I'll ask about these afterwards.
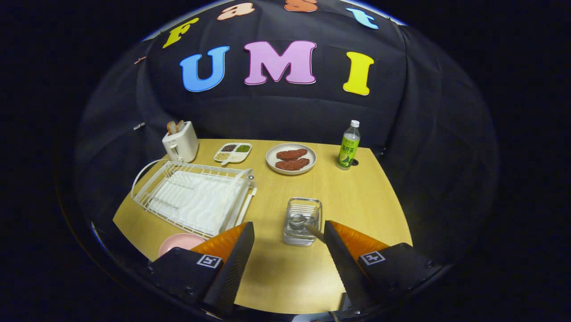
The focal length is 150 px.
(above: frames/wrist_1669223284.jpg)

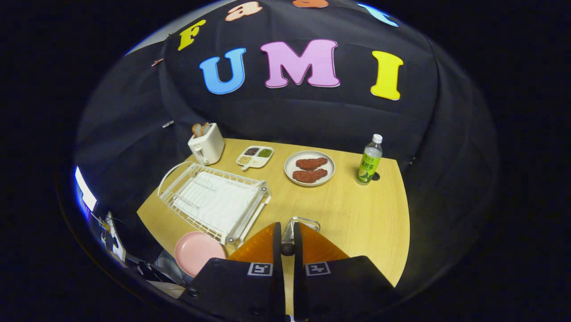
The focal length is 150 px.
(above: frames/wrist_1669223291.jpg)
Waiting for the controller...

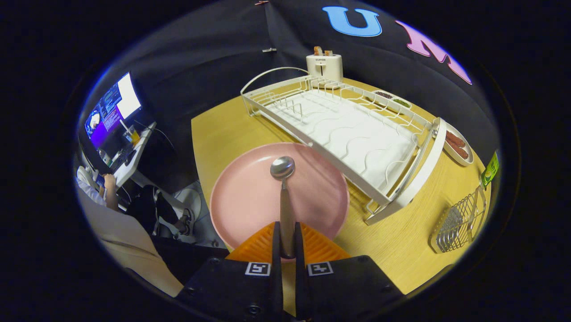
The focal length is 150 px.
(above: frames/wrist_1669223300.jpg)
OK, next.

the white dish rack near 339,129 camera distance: 294 mm.
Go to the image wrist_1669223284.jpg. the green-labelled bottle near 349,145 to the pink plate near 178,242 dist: 638 mm.
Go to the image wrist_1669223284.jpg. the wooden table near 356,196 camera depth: 429 mm.
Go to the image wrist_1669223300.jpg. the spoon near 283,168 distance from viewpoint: 230 mm.
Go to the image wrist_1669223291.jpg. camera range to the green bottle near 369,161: 419 mm.
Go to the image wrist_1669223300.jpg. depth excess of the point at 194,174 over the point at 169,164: 219 mm.
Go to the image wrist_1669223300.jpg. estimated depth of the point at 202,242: 788 mm.
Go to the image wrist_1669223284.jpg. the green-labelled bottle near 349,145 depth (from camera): 476 mm.
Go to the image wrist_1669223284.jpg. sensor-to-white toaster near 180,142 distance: 490 mm.
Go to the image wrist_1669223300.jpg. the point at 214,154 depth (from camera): 313 mm.
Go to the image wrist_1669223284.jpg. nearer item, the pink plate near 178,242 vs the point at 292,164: The pink plate near 178,242.
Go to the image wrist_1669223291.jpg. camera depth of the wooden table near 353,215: 405 mm.
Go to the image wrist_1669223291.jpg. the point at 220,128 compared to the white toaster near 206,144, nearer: The white toaster near 206,144.
